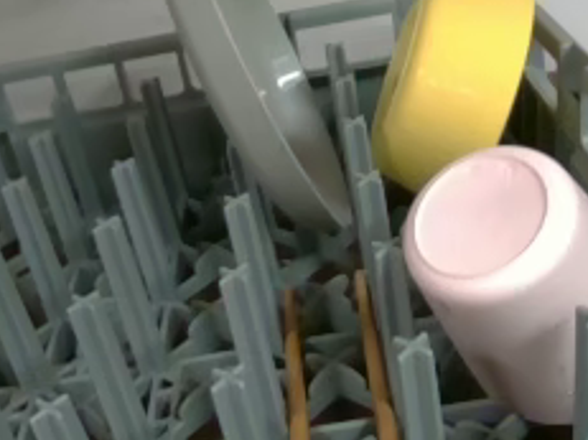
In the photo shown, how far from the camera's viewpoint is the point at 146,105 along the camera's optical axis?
521mm

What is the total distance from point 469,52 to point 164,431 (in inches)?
8.11

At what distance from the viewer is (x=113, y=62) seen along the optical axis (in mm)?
518

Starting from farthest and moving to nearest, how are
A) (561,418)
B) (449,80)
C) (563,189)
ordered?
(449,80), (561,418), (563,189)

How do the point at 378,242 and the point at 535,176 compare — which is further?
the point at 378,242

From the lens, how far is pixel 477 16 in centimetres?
36.5

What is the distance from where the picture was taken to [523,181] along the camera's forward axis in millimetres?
259

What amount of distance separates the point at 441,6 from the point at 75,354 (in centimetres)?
23.6

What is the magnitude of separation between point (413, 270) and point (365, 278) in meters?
0.137

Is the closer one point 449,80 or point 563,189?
point 563,189

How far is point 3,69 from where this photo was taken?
51.7 cm

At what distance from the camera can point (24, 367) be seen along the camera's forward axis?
364 millimetres

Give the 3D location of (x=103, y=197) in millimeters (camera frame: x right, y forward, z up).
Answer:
(-122, 533, 15)

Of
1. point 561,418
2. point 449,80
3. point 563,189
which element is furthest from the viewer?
point 449,80

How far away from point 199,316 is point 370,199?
97 mm

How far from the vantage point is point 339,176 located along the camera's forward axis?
1.583 feet

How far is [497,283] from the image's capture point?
0.241 m

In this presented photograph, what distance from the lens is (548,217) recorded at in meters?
0.246

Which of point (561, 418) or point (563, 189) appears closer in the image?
point (563, 189)

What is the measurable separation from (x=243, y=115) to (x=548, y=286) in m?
0.144

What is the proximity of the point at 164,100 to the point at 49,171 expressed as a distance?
96 mm

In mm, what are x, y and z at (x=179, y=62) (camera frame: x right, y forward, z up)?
(-72, 528, 100)

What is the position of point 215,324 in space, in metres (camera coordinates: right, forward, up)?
(-0.037, 0.388, -0.049)
